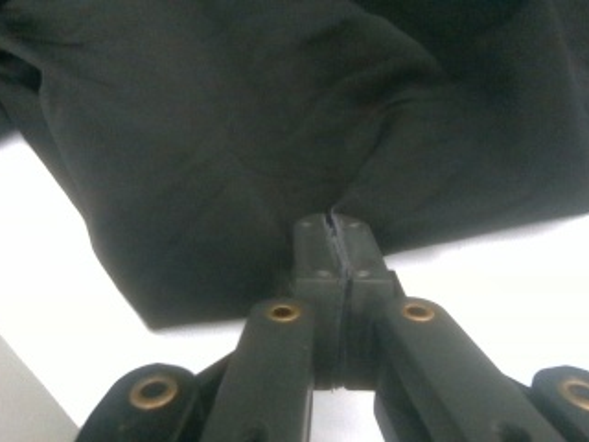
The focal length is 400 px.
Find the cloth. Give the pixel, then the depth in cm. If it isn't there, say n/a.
column 225, row 139, 12.8 cm
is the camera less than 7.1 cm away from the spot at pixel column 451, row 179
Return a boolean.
False
